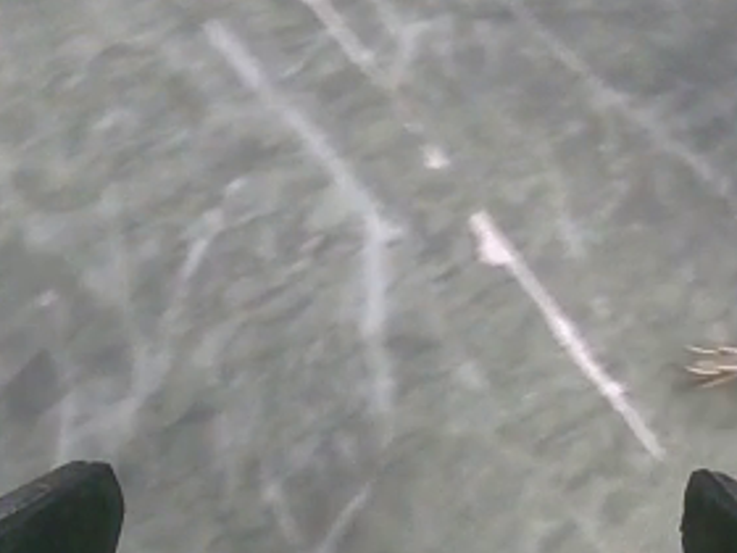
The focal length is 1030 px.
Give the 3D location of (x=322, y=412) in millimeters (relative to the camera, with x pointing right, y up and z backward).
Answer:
(-13, -39, -292)

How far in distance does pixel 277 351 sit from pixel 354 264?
39mm

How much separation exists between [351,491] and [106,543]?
0.142 meters

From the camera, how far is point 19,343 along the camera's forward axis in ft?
0.937

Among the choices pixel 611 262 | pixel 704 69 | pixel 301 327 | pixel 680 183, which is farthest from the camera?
pixel 704 69

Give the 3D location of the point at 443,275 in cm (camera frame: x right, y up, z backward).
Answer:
(2.4, 0.0, -32.6)

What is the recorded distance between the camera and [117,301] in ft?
0.979

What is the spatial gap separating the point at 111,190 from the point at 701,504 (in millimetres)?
225

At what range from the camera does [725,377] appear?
0.325m

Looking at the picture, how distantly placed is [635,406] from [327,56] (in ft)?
0.521

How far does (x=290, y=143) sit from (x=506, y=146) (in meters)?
0.075

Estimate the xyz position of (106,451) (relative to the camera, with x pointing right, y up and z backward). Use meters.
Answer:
(-0.069, -0.047, -0.274)

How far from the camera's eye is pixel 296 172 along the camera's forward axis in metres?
0.335

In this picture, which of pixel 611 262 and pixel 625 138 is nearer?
pixel 611 262

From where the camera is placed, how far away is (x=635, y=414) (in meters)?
0.311

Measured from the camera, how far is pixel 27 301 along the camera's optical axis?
29.3cm

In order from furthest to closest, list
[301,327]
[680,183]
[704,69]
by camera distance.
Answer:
[704,69] → [680,183] → [301,327]

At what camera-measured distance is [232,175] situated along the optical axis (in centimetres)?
33.0

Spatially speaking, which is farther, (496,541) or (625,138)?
(625,138)

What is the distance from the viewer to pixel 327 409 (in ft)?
0.961

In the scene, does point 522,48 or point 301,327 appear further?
point 522,48

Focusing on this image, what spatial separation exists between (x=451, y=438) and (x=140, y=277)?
101 mm

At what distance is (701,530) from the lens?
0.454 feet
